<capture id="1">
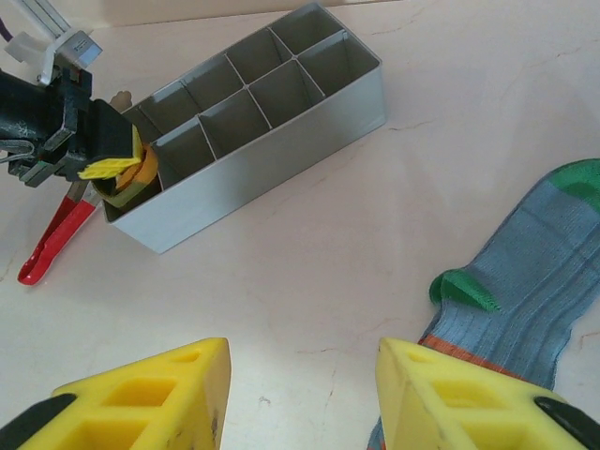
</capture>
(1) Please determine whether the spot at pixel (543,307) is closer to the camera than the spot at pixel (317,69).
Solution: yes
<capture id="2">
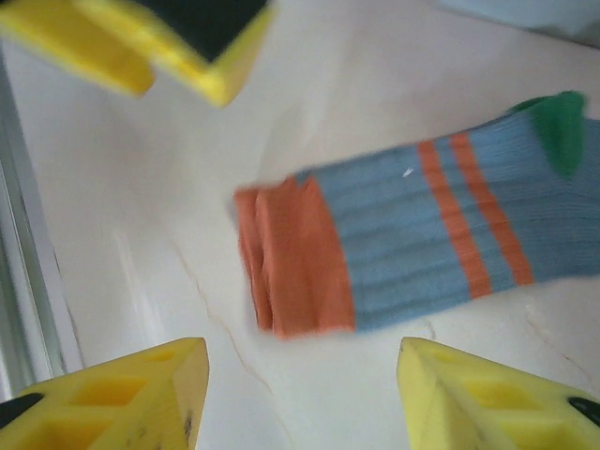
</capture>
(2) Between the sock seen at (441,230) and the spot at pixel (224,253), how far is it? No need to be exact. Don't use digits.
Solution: one hundred fifteen millimetres
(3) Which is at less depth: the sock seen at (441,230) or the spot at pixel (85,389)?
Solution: the spot at pixel (85,389)
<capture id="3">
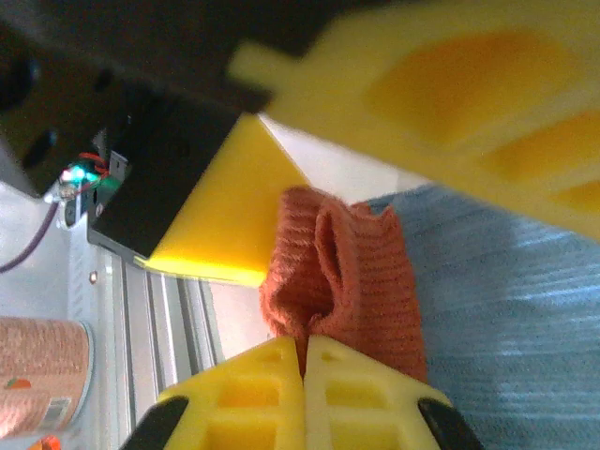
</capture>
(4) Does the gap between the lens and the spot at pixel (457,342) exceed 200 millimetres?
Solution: no
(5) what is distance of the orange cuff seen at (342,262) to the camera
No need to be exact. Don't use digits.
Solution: one hundred two millimetres
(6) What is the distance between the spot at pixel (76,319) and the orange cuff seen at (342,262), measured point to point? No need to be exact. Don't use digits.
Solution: two hundred sixty-five millimetres
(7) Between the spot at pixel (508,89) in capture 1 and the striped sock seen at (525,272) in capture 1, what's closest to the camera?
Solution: the striped sock seen at (525,272) in capture 1
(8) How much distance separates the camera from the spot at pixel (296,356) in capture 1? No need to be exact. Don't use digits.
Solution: three hundred twenty-two millimetres
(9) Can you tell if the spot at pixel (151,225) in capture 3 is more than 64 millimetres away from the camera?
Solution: yes
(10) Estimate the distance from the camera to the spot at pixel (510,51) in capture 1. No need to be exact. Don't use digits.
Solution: four hundred seven millimetres
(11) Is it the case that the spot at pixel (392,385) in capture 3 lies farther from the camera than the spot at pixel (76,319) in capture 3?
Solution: no
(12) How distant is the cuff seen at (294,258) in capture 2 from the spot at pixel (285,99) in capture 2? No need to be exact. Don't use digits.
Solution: one hundred five millimetres
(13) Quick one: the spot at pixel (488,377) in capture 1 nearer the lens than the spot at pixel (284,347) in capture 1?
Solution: yes
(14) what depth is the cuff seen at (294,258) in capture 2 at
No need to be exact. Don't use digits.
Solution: one hundred eighty-three millimetres
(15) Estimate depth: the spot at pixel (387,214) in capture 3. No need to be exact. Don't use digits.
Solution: one hundred fifteen millimetres
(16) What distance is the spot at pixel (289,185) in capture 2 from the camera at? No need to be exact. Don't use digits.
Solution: two hundred millimetres
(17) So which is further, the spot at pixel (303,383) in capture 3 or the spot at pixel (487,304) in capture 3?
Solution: the spot at pixel (487,304) in capture 3
